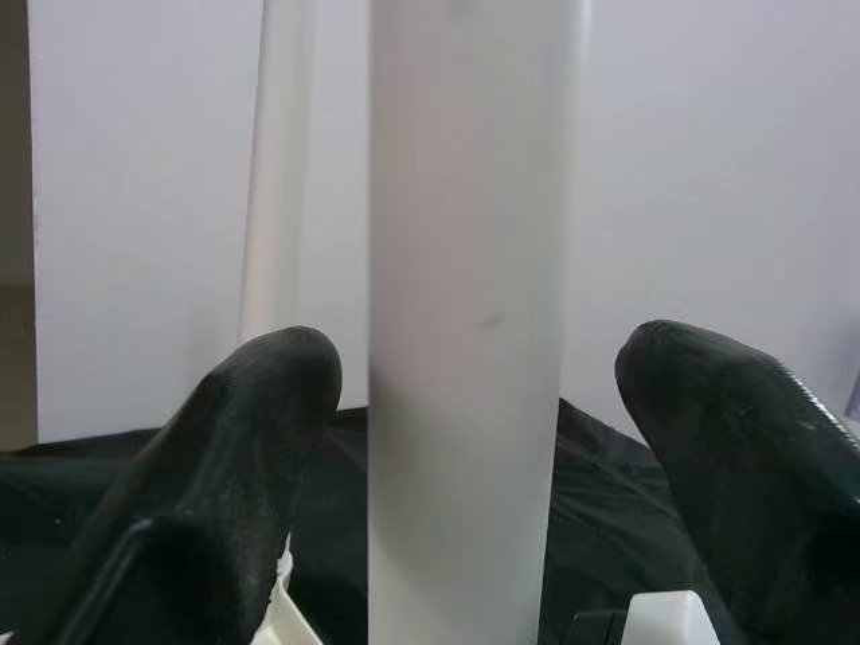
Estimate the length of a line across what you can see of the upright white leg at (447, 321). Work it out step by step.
True size: about 3.4 cm
Opposite edges: (368, 321), (563, 322)
Size in the image = sqrt((563 - 368)^2 + (322 - 321)^2) = 195 px
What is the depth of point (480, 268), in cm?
8.5
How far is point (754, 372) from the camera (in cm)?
6.9
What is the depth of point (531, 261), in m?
0.086
